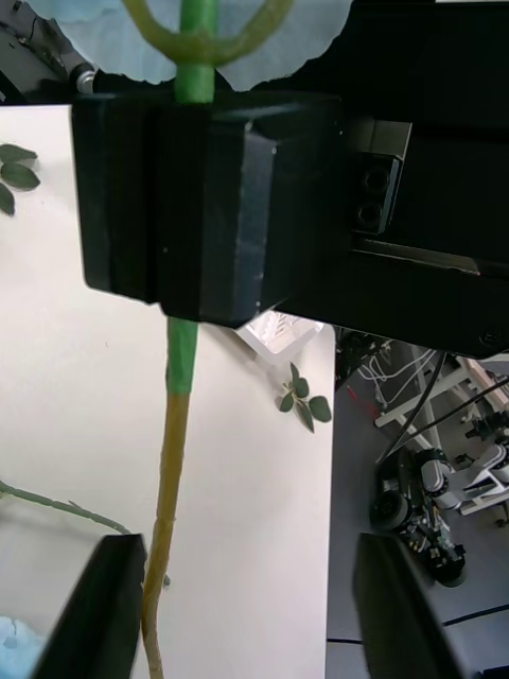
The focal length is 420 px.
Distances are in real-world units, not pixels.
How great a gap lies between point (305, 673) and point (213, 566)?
14.4cm

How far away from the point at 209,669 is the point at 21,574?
178 mm

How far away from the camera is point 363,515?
211.8 centimetres

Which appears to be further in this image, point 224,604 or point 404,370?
point 404,370

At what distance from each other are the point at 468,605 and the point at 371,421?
1.147m

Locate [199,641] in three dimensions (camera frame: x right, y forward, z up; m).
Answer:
(-0.045, 0.355, -0.260)

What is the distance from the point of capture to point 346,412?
8.809 feet

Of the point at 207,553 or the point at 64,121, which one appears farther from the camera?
the point at 64,121

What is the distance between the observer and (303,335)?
73.8 centimetres

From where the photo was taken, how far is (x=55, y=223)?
0.531 m

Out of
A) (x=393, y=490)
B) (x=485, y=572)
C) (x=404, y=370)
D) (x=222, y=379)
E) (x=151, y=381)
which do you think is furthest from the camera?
(x=404, y=370)

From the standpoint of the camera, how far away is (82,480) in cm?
36.4

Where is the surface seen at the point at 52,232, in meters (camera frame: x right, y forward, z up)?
(-0.250, 0.517, 0.134)

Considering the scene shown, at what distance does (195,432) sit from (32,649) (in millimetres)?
274

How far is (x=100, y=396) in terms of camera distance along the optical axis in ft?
1.407

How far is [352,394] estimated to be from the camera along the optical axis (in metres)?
2.915

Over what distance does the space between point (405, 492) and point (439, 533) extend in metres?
0.281

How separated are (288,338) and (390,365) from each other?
2.973 m

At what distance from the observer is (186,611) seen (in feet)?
1.187

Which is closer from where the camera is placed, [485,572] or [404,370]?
[485,572]

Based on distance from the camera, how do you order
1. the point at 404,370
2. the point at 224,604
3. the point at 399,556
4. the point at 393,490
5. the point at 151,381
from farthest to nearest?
1. the point at 404,370
2. the point at 393,490
3. the point at 151,381
4. the point at 224,604
5. the point at 399,556

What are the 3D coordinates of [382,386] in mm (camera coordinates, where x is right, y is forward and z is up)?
(1026, 3281, -370)

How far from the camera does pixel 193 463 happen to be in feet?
1.539
